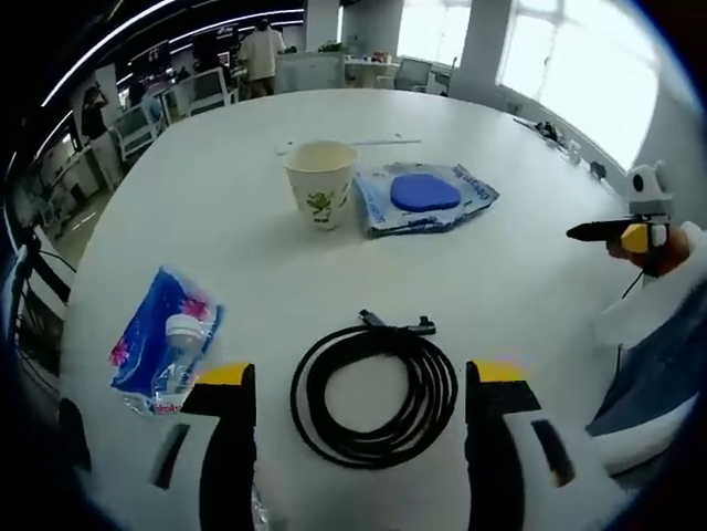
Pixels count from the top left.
Prompt: Give me the range from the camera to the surface at <446, 175>.
Response: 13.3 inches

Prompt: Give me the range from the camera to the surface at <306, 451>.
Response: 4.9 inches

Prompt: Give me the range from the camera to the surface at <173, 274>.
Response: 6.4 inches

Prompt: Give me the range from the camera to the surface at <281, 362>.
Response: 6.6 inches

Prompt: Give me the range from the camera to the surface at <388, 83>.
Response: 92.4 inches

Prompt: Give me the range from the camera to the surface at <257, 354>.
Response: 6.6 inches

Prompt: What distance separates the surface at <446, 175> from the surface at <257, 354>?
Response: 13.9 inches

